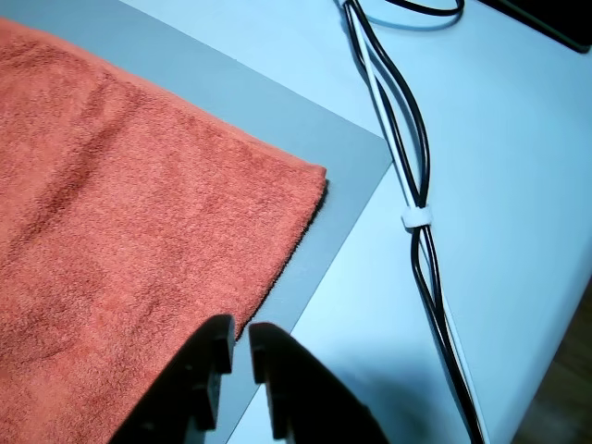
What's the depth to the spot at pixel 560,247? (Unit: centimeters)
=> About 20.2 centimeters
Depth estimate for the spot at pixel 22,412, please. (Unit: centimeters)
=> About 20.2 centimeters
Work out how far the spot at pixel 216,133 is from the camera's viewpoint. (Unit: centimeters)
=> About 21.6 centimeters
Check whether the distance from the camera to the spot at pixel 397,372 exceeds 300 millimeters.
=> Nope
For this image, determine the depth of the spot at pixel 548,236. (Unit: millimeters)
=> About 203 millimeters
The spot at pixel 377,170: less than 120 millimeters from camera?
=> Nope
